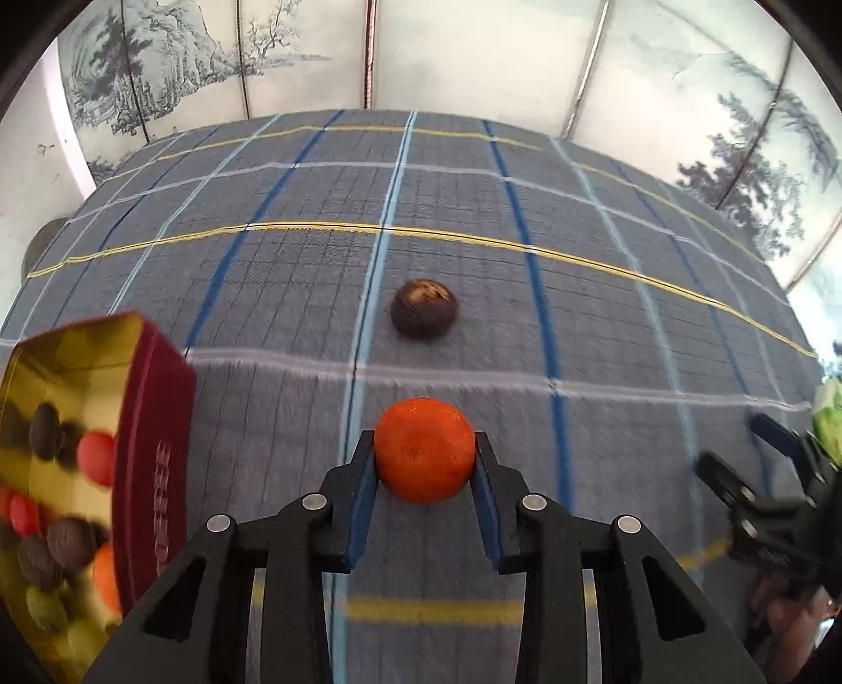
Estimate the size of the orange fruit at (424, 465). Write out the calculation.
Physical size: about 3.5 cm
Opposite edges: (424, 397), (424, 503)
Size in the image = 503 - 397 = 106 px
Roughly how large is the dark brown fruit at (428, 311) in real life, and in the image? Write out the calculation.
Physical size: about 3.1 cm
Opposite edges: (394, 298), (453, 321)
Size in the image = sqrt((453 - 394)^2 + (321 - 298)^2) = 63 px
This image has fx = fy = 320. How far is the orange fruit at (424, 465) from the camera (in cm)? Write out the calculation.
Distance from the camera = focal length * physical size / size in the image = 320 * 3.5 / 106 = 10.6 cm
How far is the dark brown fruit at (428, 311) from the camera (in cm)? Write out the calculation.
Distance from the camera = focal length * physical size / size in the image = 320 * 3.1 / 63 = 15.7 cm
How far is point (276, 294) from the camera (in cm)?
17.4
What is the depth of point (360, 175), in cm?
25.0
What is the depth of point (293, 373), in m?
0.150
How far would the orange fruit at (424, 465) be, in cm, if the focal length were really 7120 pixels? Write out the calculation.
Distance from the camera = focal length * physical size / size in the image = 7120 * 3.5 / 106 = 235.1 cm
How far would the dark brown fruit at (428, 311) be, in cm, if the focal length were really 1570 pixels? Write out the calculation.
Distance from the camera = focal length * physical size / size in the image = 1570 * 3.1 / 63 = 77.3 cm
